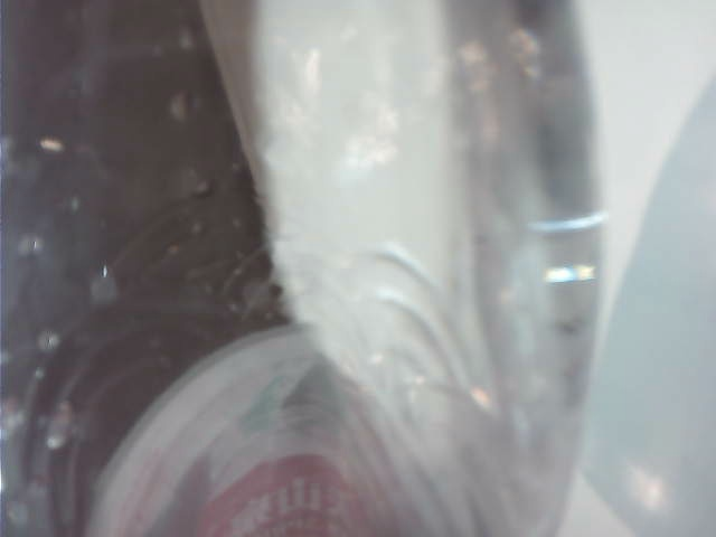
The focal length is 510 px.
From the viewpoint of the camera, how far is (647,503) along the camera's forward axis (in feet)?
0.724

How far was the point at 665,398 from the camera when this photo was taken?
7.54 inches

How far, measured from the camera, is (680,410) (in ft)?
0.611

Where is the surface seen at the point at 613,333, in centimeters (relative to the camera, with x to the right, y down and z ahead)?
(9.8, 2.6, 20.3)

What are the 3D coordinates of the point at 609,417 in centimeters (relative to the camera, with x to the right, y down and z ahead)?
(10.6, 6.5, 22.4)

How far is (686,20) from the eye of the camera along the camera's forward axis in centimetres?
13.9

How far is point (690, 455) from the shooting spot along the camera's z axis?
0.189 meters

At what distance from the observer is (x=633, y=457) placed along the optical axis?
219 millimetres

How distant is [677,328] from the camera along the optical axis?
176 millimetres

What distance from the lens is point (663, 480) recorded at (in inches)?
8.12

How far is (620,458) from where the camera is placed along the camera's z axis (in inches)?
8.92
